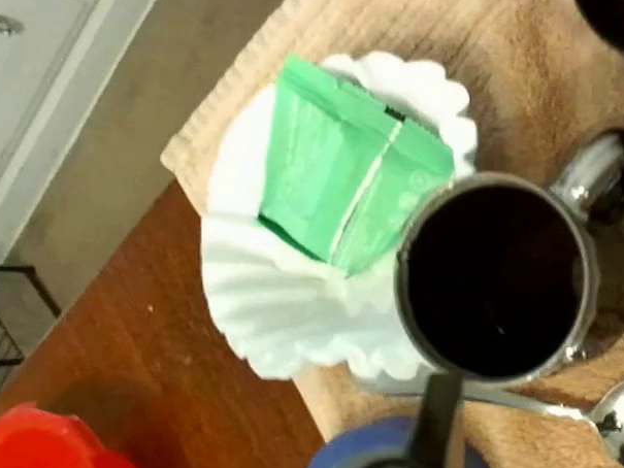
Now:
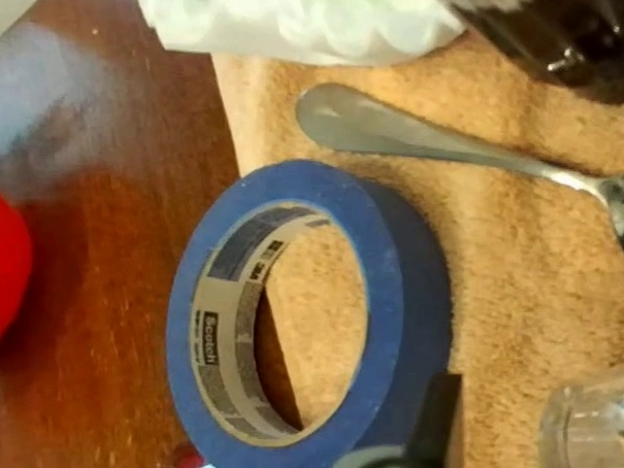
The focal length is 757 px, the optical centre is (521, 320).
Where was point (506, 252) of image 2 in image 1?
[533, 461]
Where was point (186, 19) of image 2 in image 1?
[274, 359]
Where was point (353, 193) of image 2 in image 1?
hidden
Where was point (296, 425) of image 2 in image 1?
out of view
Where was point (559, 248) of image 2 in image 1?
[568, 453]
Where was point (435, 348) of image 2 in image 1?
out of view
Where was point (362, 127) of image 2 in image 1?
[402, 378]
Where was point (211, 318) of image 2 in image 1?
out of view
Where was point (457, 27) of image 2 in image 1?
hidden
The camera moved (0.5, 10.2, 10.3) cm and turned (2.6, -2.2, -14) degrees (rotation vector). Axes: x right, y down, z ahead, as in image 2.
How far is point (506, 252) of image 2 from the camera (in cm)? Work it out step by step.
Same point in image 1: (533, 461)
Lens distortion: small
Without the rotation = (533, 461) rotated by (-2.6, 2.2, 14) degrees = (523, 499)
Parallax in y = 499 - 252 = 247 px
Pixels from centre = 499 - 320 = 179 px
Depth = (focal length * move down - pixels from centre * move ahead) / parallax = (757 * 10.2 - 179 * 10.3) / 247 = (7721.4 - 1843.7) / 247 = 5877.7 / 247 = 23.8 cm
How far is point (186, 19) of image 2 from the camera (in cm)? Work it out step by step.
Same point in image 1: (274, 359)
Lens distortion: small
Without the rotation = (274, 359) rotated by (-2.6, 2.2, 14) degrees = (299, 336)
Parallax in y = 336 - 19 = 317 px
Pixels from centre = 336 - 320 = 16 px
Depth = (focal length * move down - pixels from centre * move ahead) / parallax = (757 * 10.2 - 16 * 10.3) / 317 = (7721.4 - 164.8) / 317 = 7556.6 / 317 = 23.8 cm
